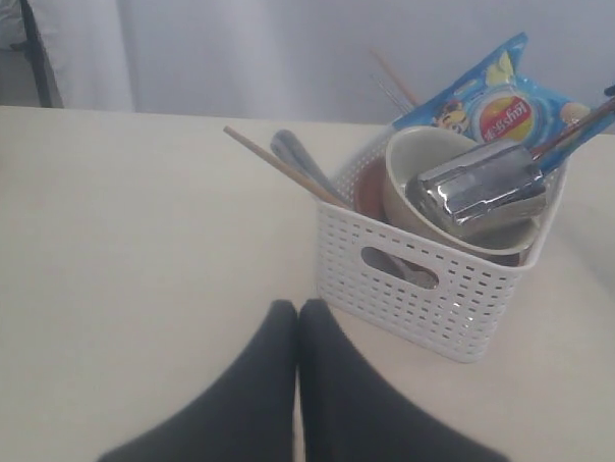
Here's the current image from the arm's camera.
(1) Give the depth of the spot at column 556, row 398 relative to the camera.
A) 62.3 cm
B) 35.4 cm
Solution: B
(2) Give the depth of the white basket located at column 438, row 309 relative to the camera.
A) 13.0 cm
B) 21.1 cm
C) 34.4 cm
Solution: C
(3) Give the depth of the reddish-brown plate located at column 367, row 194 relative to the camera.
A) 12.0 cm
B) 66.8 cm
C) 21.2 cm
D) 37.6 cm
Solution: D
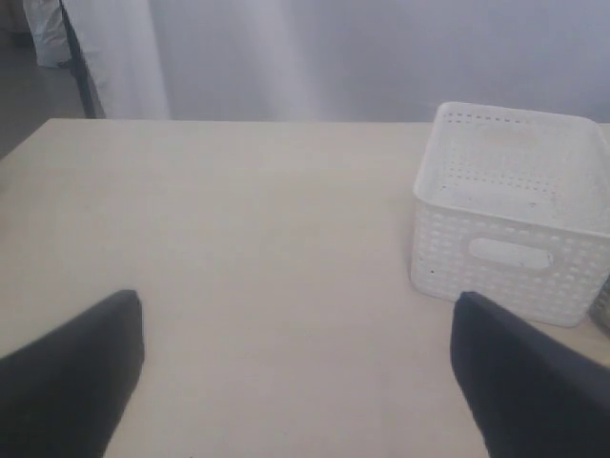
(4) Give the depth of the basket located at column 505, row 258 relative to the camera.
A) 22.6 cm
B) 13.7 cm
C) 37.3 cm
D) 8.3 cm
Solution: C
(5) Give the depth of the spot at column 229, row 159 relative to the camera.
A) 120.0 cm
B) 58.7 cm
C) 28.7 cm
D) 245.5 cm
Solution: B
(6) Give the depth of the spot at column 490, row 435 relative to the camera.
A) 18.7 cm
B) 63.3 cm
C) 10.2 cm
D) 34.4 cm
Solution: C
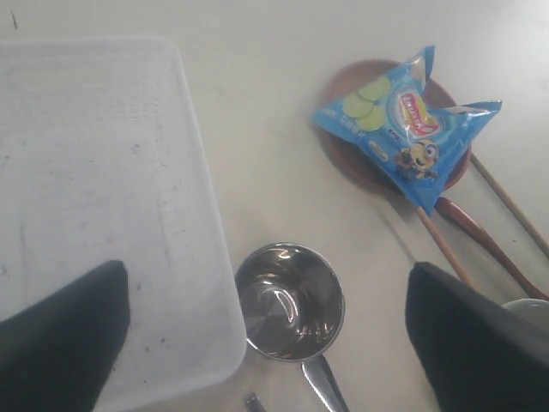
(7) Give the depth of the spot at column 184, row 349 relative to the camera.
A) 52.3 cm
B) 27.4 cm
Solution: B
(8) Give the depth of the blue chip bag located at column 403, row 120 relative to the camera.
A) 3.1 cm
B) 33.3 cm
C) 6.9 cm
D) 15.1 cm
Solution: B
(9) Give the depth of the white basket located at column 95, row 197 relative to the camera.
A) 14.1 cm
B) 30.3 cm
C) 6.6 cm
Solution: B
